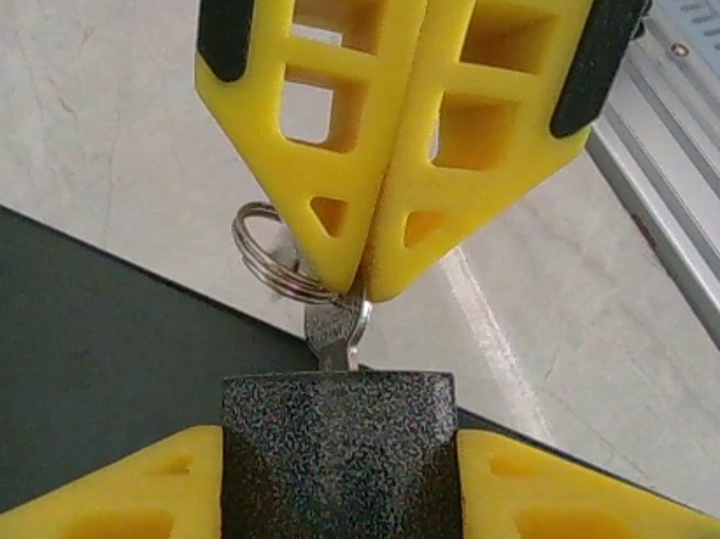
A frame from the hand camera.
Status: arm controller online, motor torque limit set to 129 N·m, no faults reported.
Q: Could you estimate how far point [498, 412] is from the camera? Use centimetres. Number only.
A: 29.4
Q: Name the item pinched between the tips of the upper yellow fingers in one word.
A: Key
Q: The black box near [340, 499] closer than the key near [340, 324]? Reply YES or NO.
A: YES.
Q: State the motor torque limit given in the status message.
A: The motor torque limit is set to 129 N·m.
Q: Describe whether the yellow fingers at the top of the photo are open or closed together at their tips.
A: The yellow fingers at the top are closed together at their tips.
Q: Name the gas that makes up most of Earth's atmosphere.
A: Nitrogen gas
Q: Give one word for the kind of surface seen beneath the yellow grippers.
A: Tabletop
